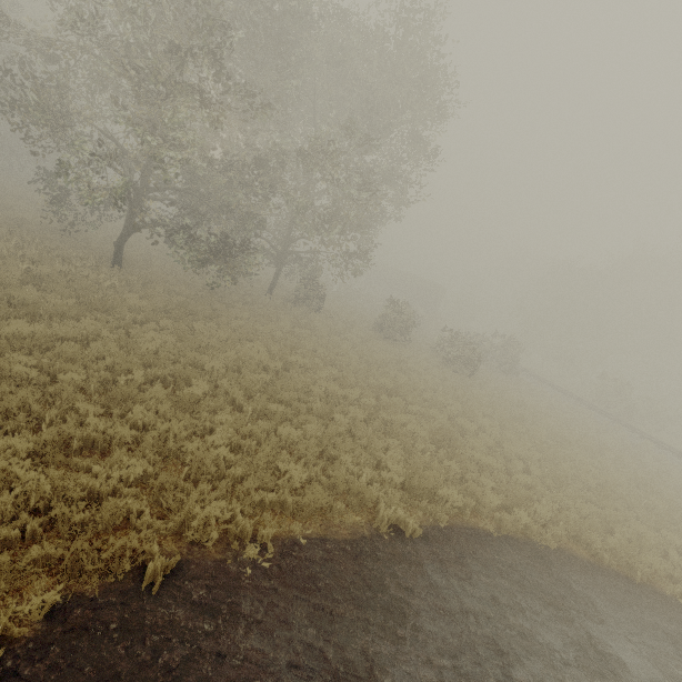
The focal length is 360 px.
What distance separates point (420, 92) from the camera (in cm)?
1846

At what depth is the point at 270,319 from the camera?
1818 centimetres

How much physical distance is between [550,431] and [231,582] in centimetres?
1835

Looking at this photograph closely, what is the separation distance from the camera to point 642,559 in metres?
9.35

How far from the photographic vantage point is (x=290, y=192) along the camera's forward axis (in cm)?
1746

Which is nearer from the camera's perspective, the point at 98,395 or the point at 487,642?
the point at 487,642

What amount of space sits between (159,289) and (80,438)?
449 inches

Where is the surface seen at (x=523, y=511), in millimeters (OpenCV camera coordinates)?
(4750, 4443, 9267)

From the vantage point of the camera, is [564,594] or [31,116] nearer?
[564,594]

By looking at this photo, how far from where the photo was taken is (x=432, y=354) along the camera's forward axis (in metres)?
25.2

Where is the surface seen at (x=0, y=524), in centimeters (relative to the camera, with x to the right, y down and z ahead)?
(-448, 242, 461)

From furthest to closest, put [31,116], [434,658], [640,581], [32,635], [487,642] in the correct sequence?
[31,116] > [640,581] > [487,642] > [434,658] > [32,635]

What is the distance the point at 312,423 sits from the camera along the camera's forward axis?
383 inches

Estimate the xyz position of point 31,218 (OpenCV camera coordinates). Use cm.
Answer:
(-1788, -708, 2040)

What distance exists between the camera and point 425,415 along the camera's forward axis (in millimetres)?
13912

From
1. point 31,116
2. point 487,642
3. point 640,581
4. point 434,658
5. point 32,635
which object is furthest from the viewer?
point 31,116

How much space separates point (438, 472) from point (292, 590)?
489 centimetres

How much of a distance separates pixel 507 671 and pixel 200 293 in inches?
697

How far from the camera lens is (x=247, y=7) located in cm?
1378

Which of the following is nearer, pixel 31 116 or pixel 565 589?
pixel 565 589

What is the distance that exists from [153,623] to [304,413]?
21.1 feet

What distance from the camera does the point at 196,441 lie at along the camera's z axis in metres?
7.11
